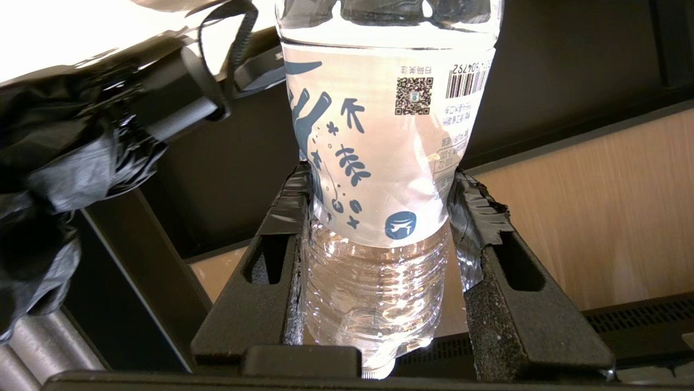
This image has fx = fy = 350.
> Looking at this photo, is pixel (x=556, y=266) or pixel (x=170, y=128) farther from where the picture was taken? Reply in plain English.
pixel (x=556, y=266)
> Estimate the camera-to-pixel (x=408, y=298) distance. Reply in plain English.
The depth is 0.134 m.
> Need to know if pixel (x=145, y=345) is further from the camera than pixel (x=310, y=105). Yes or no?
yes
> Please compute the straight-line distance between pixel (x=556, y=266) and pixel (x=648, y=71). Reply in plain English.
Roughly 0.259 m.
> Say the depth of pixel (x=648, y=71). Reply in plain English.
0.393 m from the camera.
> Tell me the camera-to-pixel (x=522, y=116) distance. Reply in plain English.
Pixel (x=522, y=116) sits about 0.431 m away.
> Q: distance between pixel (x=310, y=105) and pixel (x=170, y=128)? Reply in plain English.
That's roughly 0.166 m.
